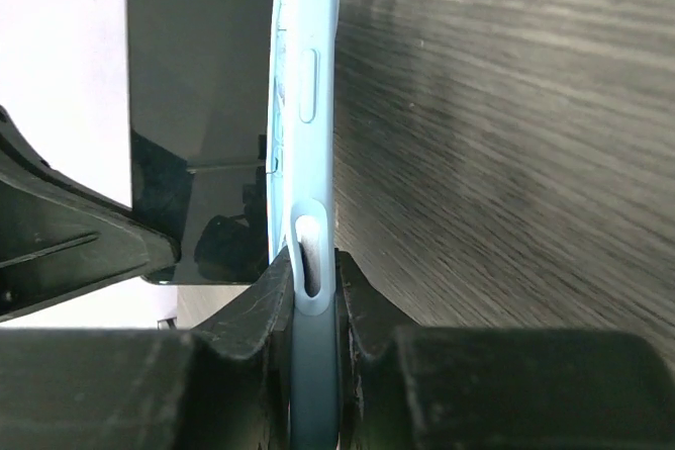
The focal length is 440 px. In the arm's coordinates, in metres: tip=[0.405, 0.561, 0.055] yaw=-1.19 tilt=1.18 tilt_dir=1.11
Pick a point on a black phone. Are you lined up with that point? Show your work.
Black phone: at (198, 14)
Spot straight below the gripper: (383, 248)
Gap right in the picture: about -0.087 m
Gap up in the picture: about 0.100 m
Picture right, in the arm's axes = (cos(yaw), sin(yaw)) = (cos(-1.19), sin(-1.19)) = (0.372, -0.928)
Picture up, in the arm's axes = (-sin(yaw), cos(yaw)) = (0.928, 0.372)
Move = gap right * picture right + gap up * picture up = -0.087 * (0.372, -0.928) + 0.100 * (0.928, 0.372) = (0.060, 0.118) m
New position = tip + move = (0.405, 0.561) + (0.060, 0.118) = (0.465, 0.679) m
Length of the move = sqrt(0.060^2 + 0.118^2) = 0.132 m
Lined up (within 0.02 m)? 0.132 >= 0.02, so no
